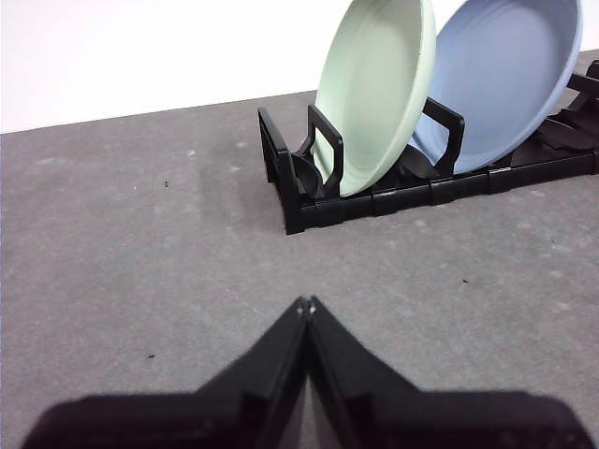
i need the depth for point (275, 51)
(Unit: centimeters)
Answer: The depth of point (275, 51) is 69.7 cm.
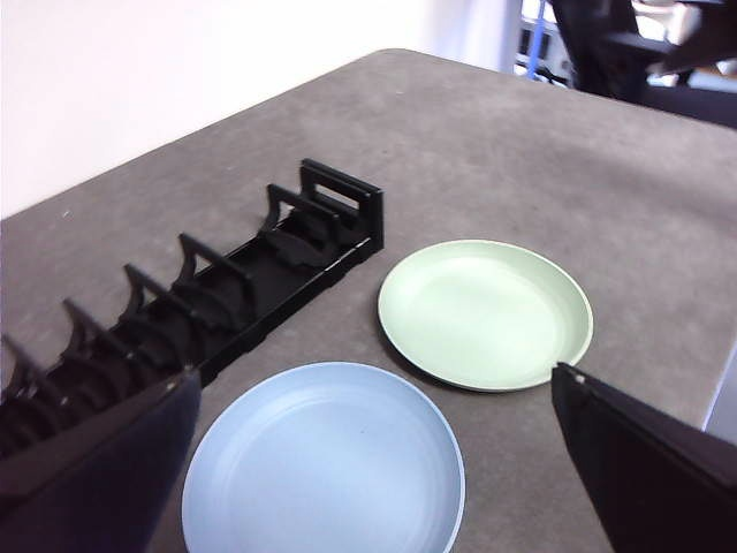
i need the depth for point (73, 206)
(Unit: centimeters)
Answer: The depth of point (73, 206) is 69.1 cm.
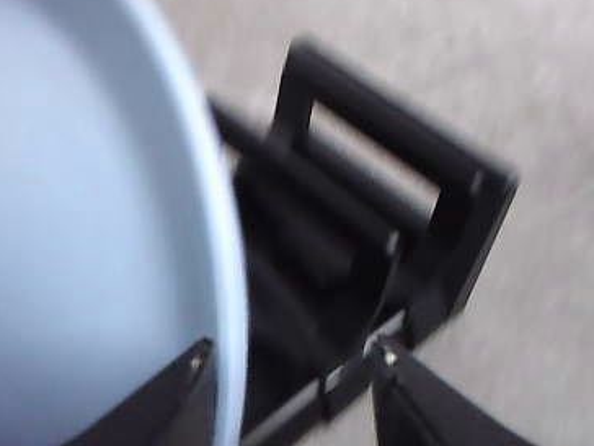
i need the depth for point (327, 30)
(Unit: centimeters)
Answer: The depth of point (327, 30) is 49.6 cm.
